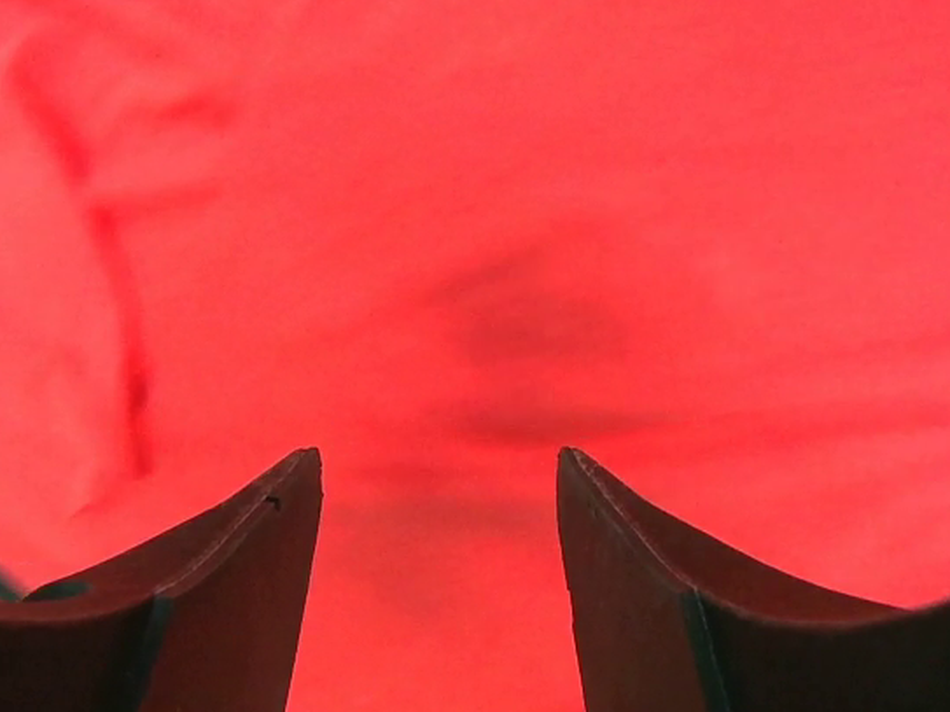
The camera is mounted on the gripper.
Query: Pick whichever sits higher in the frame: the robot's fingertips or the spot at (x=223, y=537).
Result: the robot's fingertips
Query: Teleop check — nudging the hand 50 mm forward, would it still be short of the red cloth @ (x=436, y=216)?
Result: yes
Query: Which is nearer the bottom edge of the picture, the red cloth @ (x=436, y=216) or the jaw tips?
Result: the jaw tips
